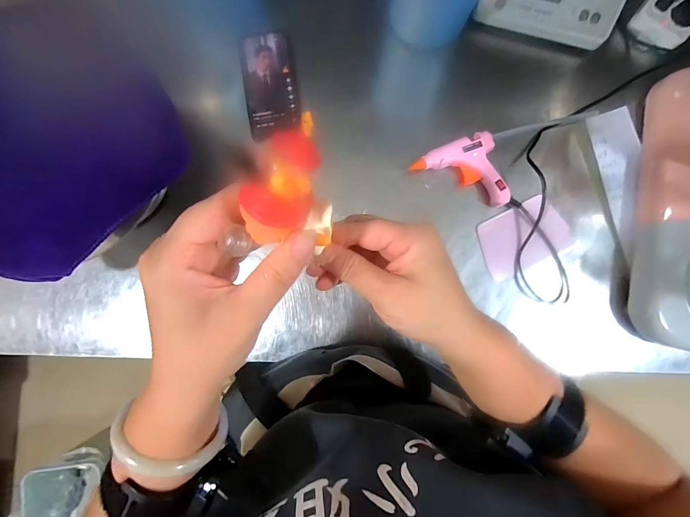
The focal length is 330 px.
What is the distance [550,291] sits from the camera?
47.3 centimetres

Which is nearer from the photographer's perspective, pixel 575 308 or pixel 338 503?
pixel 338 503

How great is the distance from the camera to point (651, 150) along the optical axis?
460mm

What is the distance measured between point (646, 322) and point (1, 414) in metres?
1.916

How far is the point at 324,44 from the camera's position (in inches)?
20.04

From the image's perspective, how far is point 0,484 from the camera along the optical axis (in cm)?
125.0

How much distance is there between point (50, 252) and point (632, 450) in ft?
1.791

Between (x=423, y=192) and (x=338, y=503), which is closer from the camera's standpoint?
(x=338, y=503)

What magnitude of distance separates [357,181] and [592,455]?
0.378m

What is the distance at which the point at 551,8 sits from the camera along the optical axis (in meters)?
0.461

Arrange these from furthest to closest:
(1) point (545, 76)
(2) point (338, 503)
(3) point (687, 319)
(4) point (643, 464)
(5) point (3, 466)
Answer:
(5) point (3, 466) → (1) point (545, 76) → (3) point (687, 319) → (4) point (643, 464) → (2) point (338, 503)

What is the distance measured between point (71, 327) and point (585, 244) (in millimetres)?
750

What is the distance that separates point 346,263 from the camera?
7.99 inches

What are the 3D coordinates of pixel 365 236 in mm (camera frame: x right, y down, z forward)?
(13, -14, 202)

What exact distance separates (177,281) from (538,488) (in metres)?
0.223

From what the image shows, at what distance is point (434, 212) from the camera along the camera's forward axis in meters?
0.478

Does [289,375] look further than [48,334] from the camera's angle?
No

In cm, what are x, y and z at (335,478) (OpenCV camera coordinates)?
(-0.6, 13.5, 20.2)

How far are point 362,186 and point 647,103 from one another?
1.423 ft

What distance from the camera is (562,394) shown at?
22.5 centimetres

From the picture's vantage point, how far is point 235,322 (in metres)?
0.161

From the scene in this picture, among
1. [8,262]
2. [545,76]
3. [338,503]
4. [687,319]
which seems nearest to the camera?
[338,503]

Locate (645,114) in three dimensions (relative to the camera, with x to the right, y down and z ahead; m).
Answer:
(0.438, -0.210, 0.480)
